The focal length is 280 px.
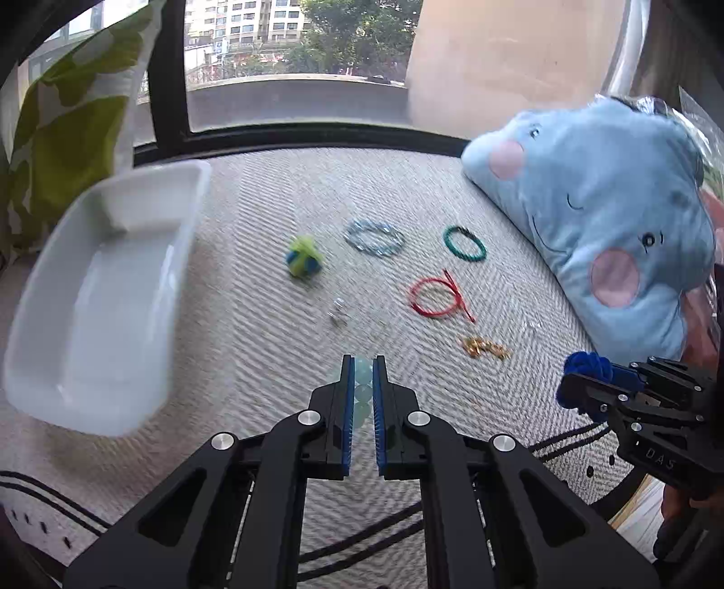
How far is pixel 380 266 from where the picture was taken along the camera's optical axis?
0.955 ft

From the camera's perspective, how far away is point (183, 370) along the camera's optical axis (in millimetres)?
189

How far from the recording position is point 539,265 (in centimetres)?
34.6

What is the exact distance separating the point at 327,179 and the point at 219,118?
0.921 ft

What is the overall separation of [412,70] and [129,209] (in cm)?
55.6

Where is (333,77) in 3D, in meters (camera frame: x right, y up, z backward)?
(-0.052, 0.411, -0.406)

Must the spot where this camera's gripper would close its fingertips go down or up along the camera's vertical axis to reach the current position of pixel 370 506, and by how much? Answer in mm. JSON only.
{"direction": "down", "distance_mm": 112}

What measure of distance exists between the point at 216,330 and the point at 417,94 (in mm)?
573

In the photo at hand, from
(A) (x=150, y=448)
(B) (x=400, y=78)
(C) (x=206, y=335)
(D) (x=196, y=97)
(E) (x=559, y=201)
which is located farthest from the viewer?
(B) (x=400, y=78)

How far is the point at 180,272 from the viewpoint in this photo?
0.165 metres

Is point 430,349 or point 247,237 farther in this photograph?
point 247,237

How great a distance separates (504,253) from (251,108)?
50.7 centimetres

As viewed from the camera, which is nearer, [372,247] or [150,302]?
[150,302]

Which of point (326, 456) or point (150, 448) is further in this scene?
point (150, 448)

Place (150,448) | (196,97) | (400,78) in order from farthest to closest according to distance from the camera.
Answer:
(400,78), (196,97), (150,448)

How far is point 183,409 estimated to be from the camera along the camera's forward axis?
17.0 cm

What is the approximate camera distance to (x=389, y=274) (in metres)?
0.286

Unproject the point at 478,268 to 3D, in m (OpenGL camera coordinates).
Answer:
(0.141, 0.032, -0.315)

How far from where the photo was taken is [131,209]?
0.246 metres

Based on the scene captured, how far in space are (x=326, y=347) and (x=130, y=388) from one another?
7.14 inches

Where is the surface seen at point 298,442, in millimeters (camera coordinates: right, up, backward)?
(-16, -37, -62)

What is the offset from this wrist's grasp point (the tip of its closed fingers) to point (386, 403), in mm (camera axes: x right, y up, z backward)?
(8, 1, 49)

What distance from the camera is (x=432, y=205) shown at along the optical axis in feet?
1.259

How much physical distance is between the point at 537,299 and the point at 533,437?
178 millimetres

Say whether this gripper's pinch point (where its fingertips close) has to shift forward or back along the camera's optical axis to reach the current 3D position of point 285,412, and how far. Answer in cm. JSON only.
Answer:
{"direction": "forward", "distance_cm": 5.7}

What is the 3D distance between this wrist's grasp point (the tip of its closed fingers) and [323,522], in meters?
0.122

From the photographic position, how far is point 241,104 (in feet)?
1.310
